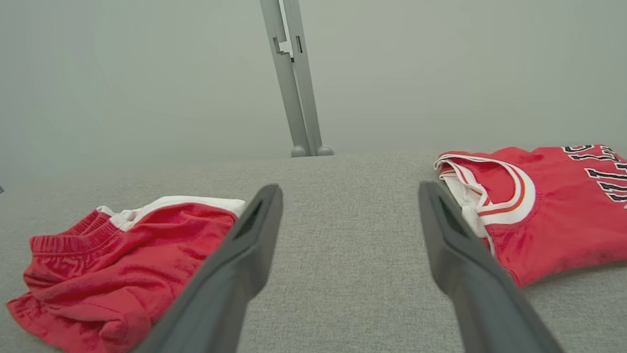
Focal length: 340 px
Camera-wise, pixel <378, 234> or pixel <137, 336>, which is closer? -> Pixel <137, 336> is closest.
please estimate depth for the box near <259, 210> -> I can't find the box in this picture.
Is a grey post visible? -> Yes
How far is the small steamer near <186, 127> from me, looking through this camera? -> I don't see any small steamer in this image.
